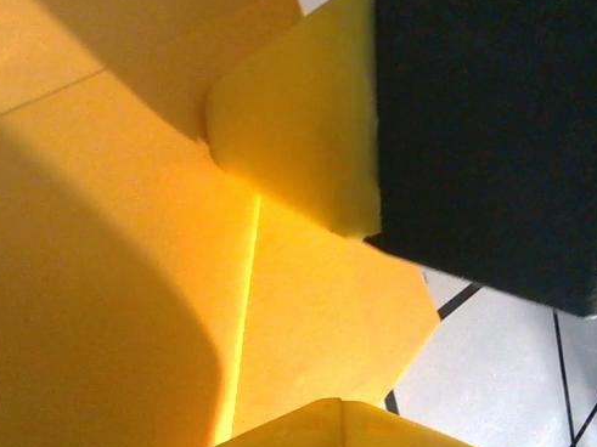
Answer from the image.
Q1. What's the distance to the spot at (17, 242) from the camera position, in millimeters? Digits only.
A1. 72

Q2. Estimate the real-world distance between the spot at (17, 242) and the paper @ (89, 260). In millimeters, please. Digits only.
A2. 10

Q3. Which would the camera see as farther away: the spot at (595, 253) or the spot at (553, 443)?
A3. spot at (553, 443)

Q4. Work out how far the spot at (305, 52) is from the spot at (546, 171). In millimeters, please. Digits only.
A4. 35

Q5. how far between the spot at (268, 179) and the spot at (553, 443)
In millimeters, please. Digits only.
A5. 184

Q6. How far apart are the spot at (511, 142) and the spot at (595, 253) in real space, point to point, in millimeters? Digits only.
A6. 19

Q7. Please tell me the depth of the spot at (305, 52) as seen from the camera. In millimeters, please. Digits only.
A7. 66

